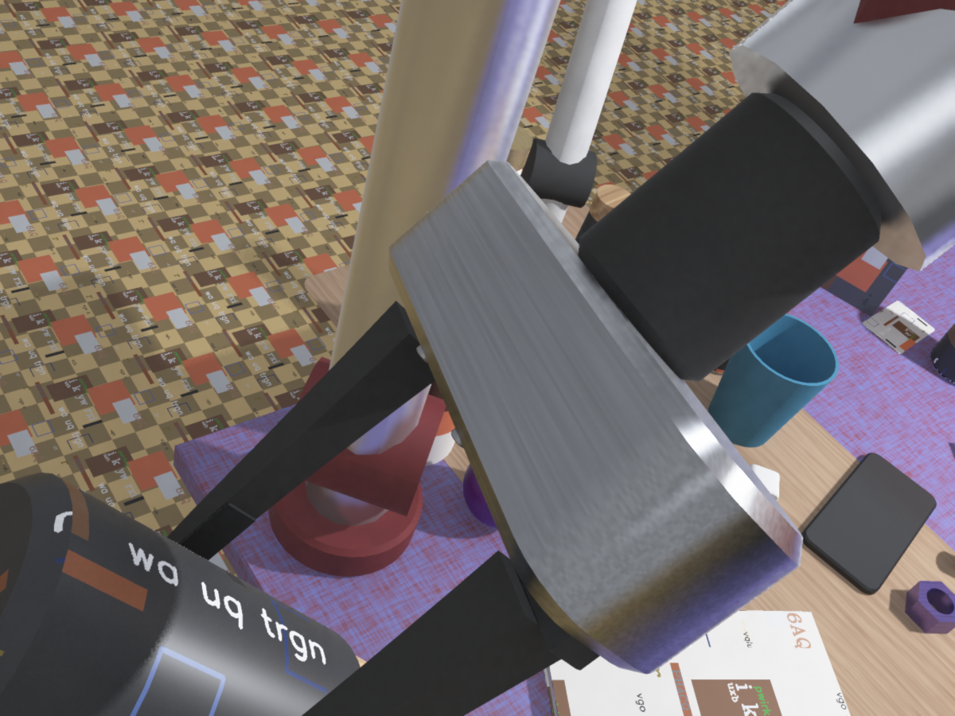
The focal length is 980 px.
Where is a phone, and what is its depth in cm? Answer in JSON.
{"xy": [869, 523], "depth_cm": 88.2}
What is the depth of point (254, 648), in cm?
24.9
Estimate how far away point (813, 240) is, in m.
0.207
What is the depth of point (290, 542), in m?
0.705
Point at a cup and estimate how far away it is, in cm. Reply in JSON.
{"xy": [765, 392], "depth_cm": 85.6}
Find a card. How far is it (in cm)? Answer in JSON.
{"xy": [898, 327], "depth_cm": 111.7}
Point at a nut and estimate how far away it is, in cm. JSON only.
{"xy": [925, 612], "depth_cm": 81.5}
